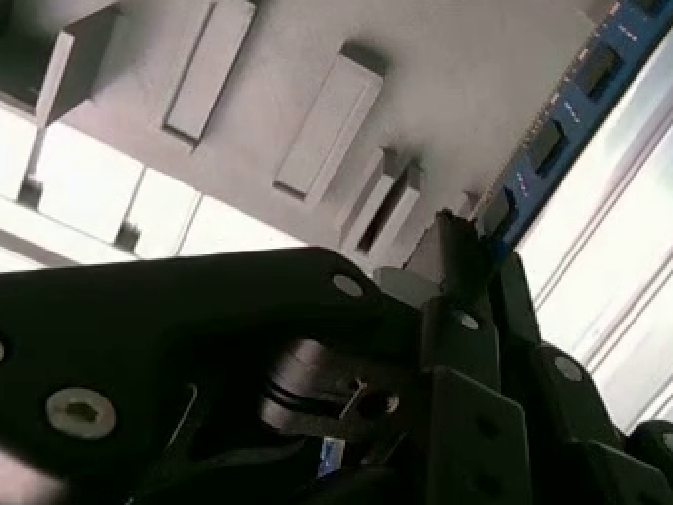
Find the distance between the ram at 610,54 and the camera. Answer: Roughly 14.7 centimetres from the viewpoint.
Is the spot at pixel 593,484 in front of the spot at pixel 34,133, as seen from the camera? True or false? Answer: true
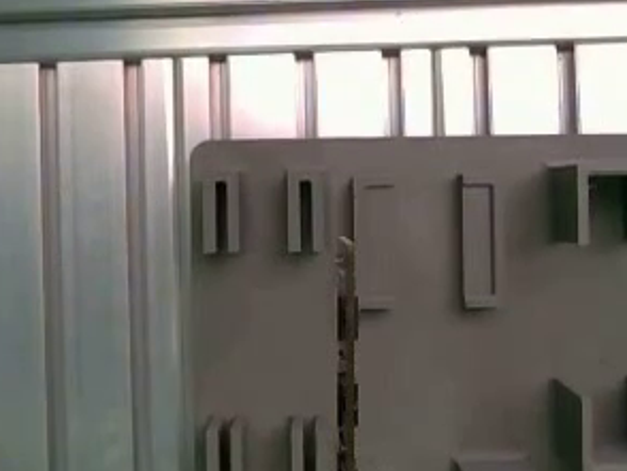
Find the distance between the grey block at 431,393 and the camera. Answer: Roughly 38.2 centimetres from the viewpoint.
